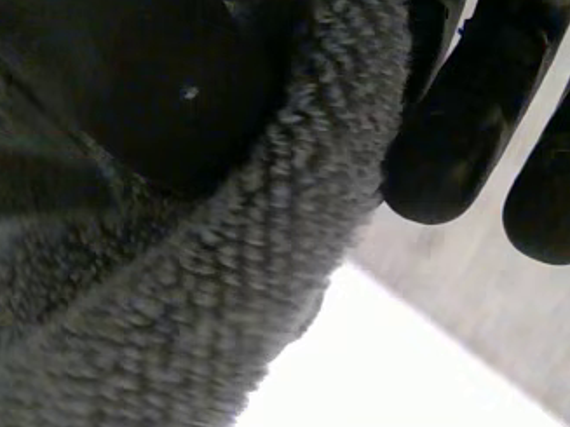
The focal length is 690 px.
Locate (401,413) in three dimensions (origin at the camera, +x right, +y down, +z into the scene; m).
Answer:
(0.098, 0.167, 0.558)

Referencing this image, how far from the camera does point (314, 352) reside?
1.879ft

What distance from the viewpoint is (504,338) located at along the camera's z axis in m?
0.669

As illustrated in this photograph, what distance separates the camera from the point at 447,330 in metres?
0.694

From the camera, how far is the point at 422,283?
700mm

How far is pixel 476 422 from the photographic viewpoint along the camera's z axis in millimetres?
595

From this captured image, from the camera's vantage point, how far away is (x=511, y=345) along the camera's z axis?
2.187 feet

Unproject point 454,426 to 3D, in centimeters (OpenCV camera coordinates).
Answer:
(14.7, 18.5, 57.6)

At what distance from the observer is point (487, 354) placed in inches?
26.72

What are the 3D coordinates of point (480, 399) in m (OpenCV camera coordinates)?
(0.185, 0.176, 0.627)

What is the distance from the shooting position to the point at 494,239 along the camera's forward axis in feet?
2.170

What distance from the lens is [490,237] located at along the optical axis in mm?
663
